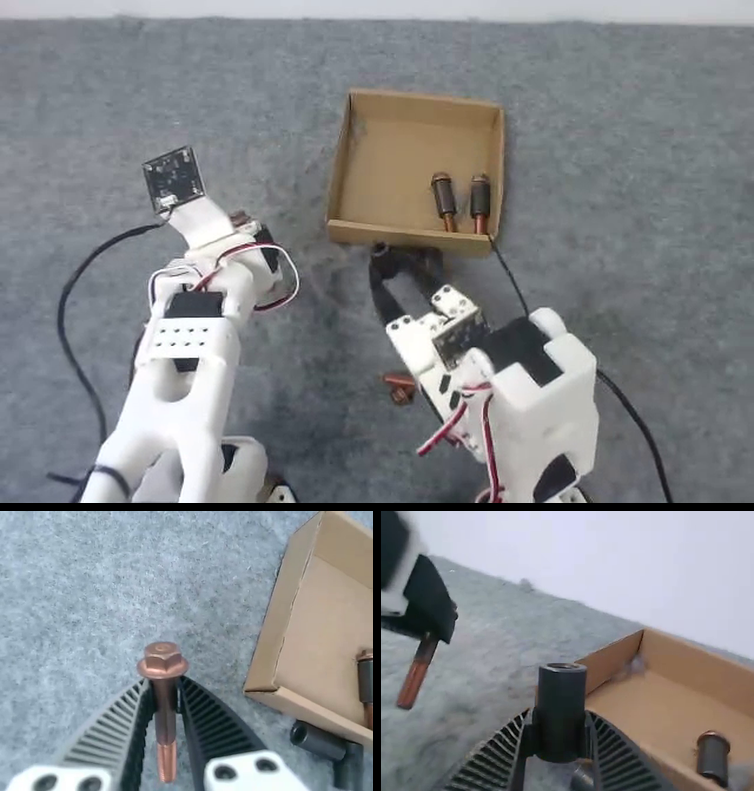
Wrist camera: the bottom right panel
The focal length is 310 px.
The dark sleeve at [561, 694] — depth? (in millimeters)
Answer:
approximately 114 millimeters
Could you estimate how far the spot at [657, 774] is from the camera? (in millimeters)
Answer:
approximately 85 millimeters
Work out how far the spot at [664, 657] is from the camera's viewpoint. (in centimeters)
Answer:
approximately 31 centimeters
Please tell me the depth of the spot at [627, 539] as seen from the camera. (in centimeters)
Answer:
approximately 43 centimeters
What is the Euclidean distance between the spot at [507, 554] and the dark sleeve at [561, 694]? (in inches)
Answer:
approximately 19 inches
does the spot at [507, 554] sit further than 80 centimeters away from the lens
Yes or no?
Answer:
no
